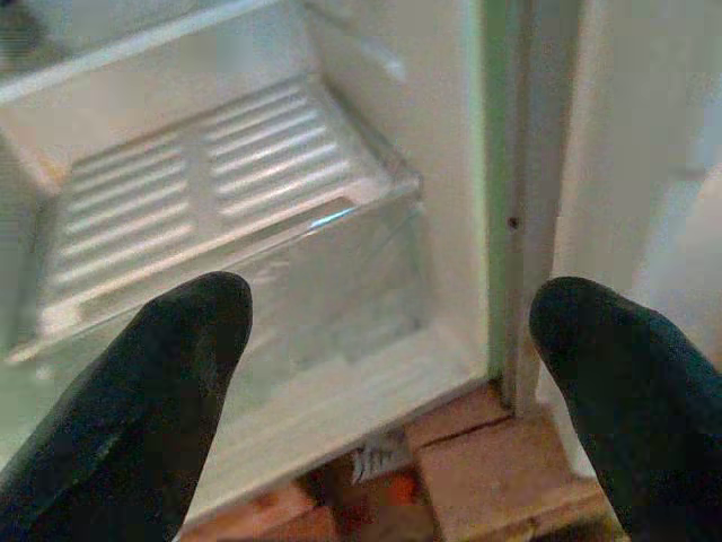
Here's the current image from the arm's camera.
[request] depth from camera for the point at (378, 37)
[reply] 361 mm
[request] Which is closer to where the photo was taken from, the point at (63, 212) or the point at (517, 246)?
[reply] the point at (517, 246)
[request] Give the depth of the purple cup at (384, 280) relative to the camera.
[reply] no purple cup in view
[request] the fridge at (339, 372) or the point at (546, 131) nearer to camera
[reply] the point at (546, 131)
